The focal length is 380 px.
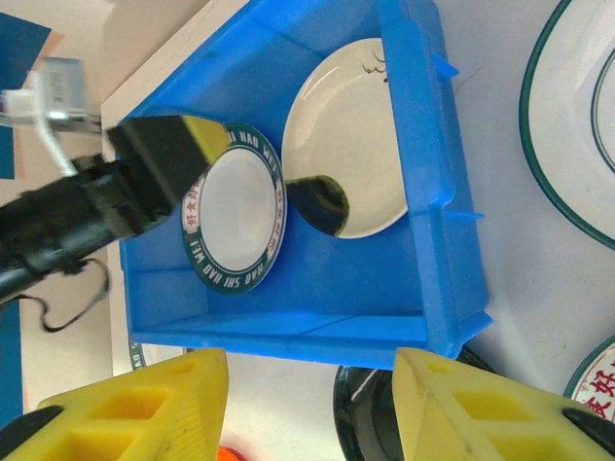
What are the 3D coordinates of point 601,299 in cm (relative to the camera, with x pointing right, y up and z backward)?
(16.1, -3.7, -20.7)

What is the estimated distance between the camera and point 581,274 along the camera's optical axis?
8.41 inches

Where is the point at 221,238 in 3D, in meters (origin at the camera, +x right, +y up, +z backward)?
(-0.095, -0.009, -0.421)

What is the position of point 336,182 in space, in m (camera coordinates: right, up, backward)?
(0.024, 0.041, -0.323)

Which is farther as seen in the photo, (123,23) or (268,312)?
(123,23)

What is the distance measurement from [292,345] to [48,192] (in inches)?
7.39

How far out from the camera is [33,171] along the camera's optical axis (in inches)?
28.11

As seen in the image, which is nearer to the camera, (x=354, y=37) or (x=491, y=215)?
(x=491, y=215)

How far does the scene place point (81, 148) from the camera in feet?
2.546

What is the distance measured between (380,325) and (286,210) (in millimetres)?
161

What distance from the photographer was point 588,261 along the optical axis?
0.694ft

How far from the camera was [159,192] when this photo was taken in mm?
238

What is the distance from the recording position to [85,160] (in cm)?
24.0

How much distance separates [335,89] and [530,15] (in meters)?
0.146

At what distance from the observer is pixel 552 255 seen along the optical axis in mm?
224

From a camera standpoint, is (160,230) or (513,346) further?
(160,230)

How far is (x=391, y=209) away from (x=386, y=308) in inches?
3.05

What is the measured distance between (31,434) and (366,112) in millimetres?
290

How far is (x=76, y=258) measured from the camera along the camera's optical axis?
25.8cm

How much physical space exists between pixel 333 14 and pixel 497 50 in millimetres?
113

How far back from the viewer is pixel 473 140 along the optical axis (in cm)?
25.5

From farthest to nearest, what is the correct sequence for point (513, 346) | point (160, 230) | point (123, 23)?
1. point (123, 23)
2. point (160, 230)
3. point (513, 346)

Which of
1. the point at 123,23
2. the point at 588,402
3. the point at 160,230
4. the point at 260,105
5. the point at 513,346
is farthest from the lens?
the point at 123,23
